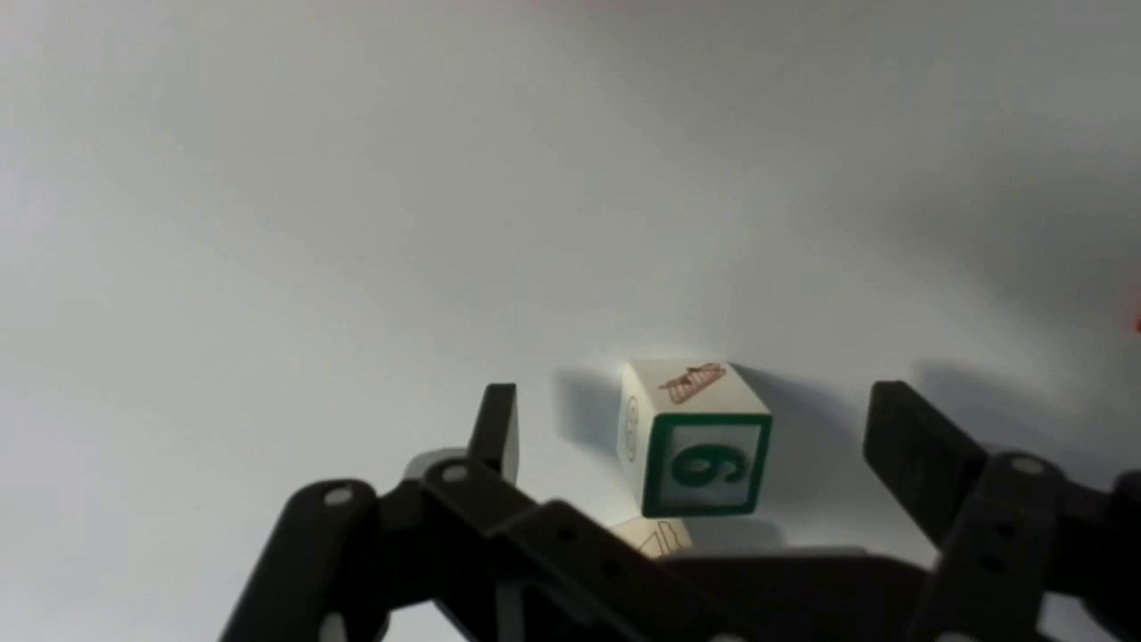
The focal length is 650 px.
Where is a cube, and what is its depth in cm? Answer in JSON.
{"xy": [695, 420], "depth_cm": 16.3}
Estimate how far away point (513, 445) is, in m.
0.14
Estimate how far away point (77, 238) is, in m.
0.15
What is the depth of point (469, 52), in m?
0.14
